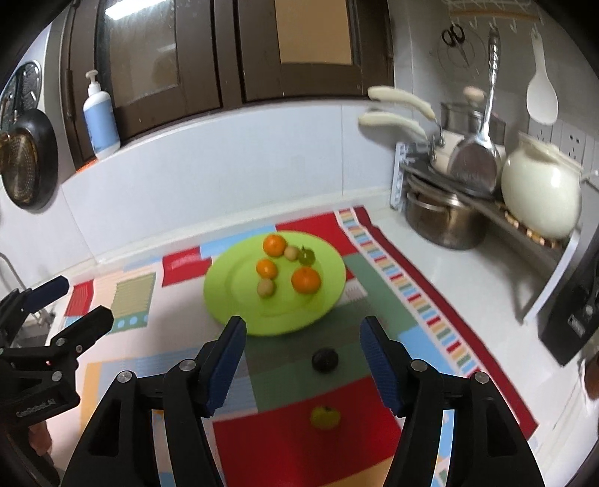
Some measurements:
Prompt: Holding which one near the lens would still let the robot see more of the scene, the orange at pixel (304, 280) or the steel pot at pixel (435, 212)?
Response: The orange

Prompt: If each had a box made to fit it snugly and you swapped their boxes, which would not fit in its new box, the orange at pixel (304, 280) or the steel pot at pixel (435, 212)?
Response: The steel pot

